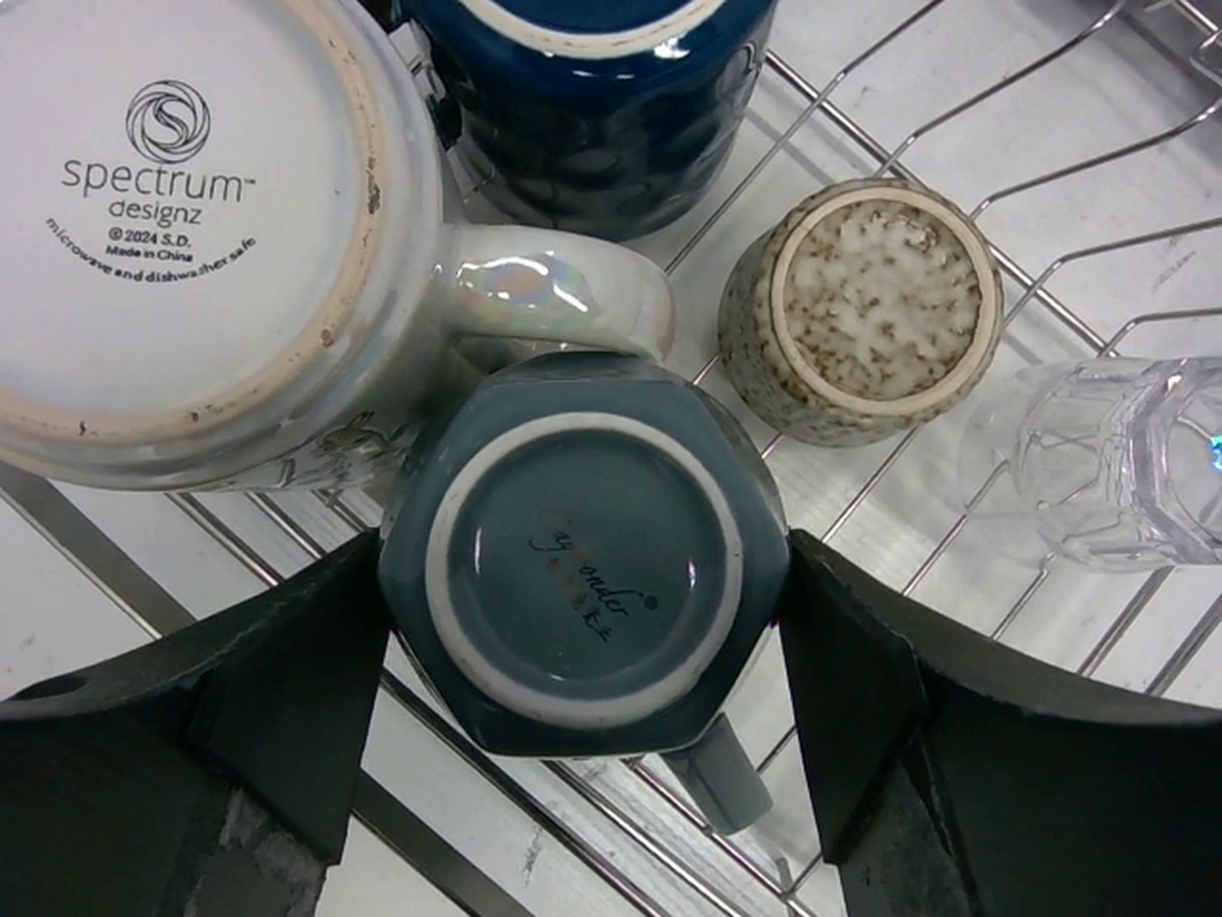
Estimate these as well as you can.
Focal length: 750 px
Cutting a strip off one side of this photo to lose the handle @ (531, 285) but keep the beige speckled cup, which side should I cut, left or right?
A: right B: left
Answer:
B
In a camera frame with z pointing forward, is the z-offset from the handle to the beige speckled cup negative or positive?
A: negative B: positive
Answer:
B
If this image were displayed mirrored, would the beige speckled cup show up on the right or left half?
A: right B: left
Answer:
B
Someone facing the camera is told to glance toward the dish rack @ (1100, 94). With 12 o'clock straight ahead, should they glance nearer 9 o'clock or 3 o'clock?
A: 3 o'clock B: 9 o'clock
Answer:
B
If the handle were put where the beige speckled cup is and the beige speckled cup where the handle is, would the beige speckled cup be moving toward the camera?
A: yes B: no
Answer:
A
